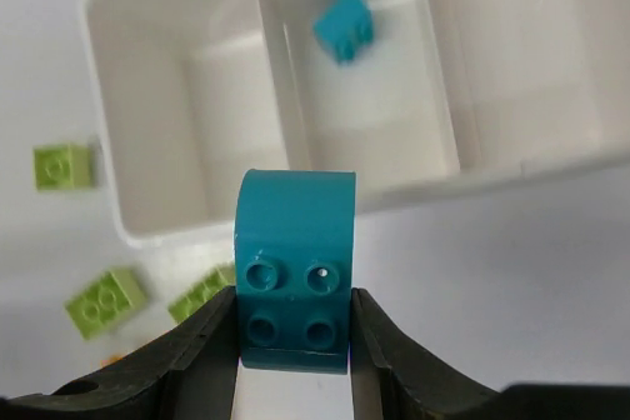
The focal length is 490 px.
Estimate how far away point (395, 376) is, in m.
0.081
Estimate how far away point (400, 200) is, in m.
0.311
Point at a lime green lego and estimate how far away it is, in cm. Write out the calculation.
Location: (111, 299)
Edge pixels: (74, 323), (136, 282)
Span in the image = sqrt((136 - 74)**2 + (323 - 282)**2) = 74 px
Actual span ~ 5.3 cm
Depth = focal length * actual span / span in the image = 490 * 5.3 / 74 = 35.1 cm
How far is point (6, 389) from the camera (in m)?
0.378
